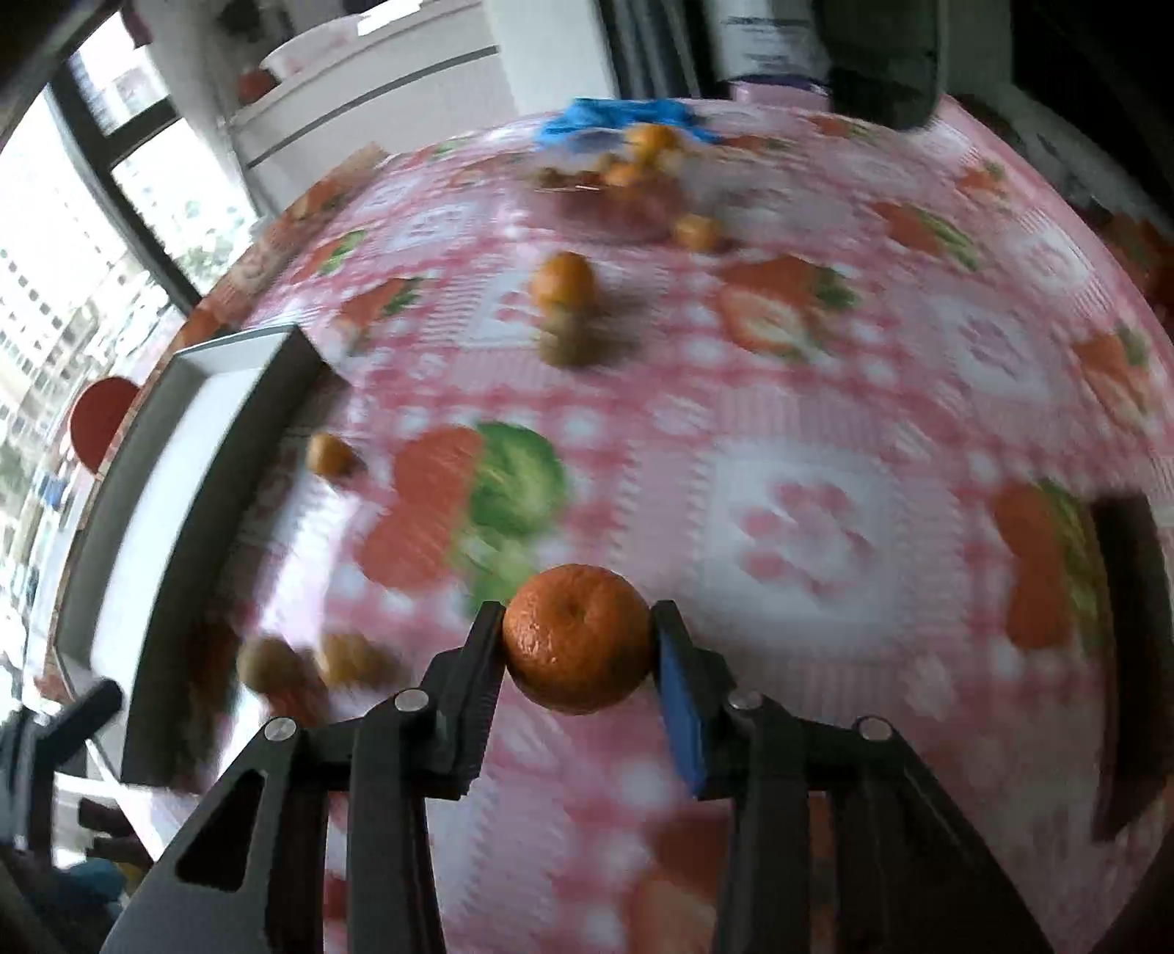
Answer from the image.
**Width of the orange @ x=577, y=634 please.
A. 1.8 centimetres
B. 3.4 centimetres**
B

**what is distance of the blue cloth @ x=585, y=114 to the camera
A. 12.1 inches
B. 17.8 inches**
A

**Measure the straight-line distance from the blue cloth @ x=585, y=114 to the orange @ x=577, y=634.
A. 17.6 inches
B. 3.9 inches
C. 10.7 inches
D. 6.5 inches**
A

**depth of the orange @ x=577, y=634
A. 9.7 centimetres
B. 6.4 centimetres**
A

